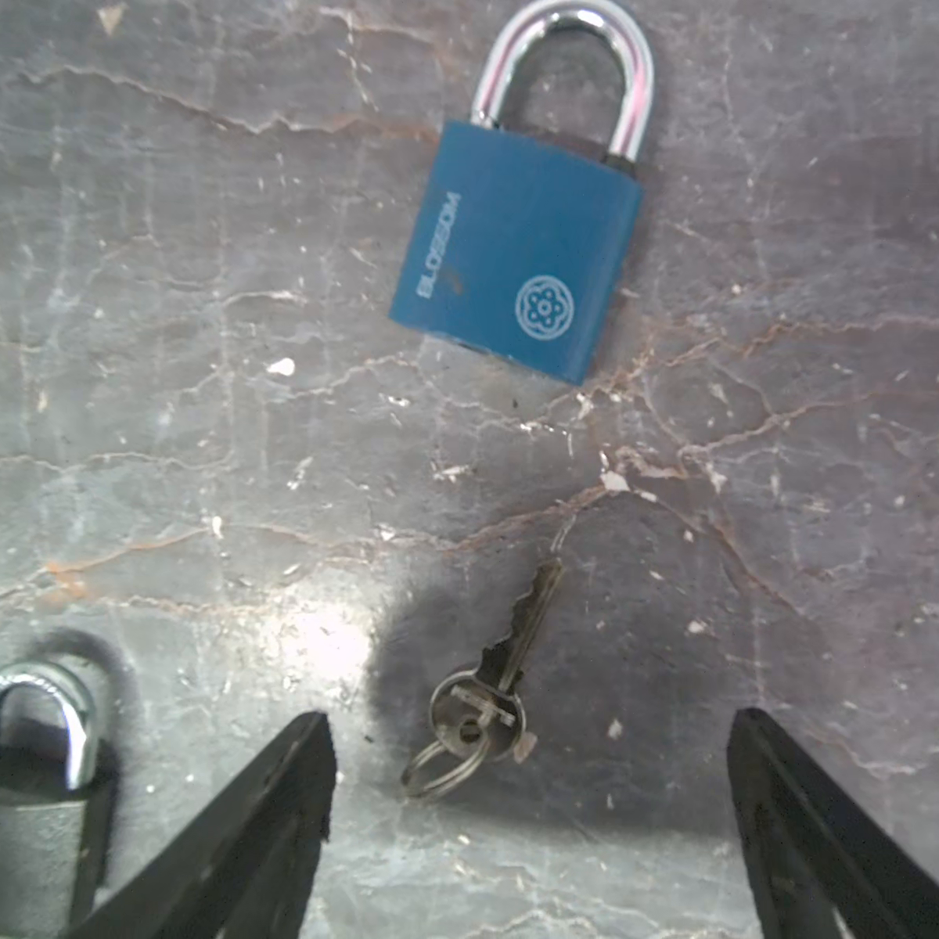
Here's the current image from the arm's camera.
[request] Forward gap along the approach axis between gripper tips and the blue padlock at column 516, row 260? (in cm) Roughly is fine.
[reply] 3 centimetres
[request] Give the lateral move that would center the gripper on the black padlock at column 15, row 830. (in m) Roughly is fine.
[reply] 0.10 metres left
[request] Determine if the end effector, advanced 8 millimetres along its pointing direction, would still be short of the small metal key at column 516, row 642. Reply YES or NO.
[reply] YES
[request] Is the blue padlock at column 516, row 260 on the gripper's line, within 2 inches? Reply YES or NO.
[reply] NO
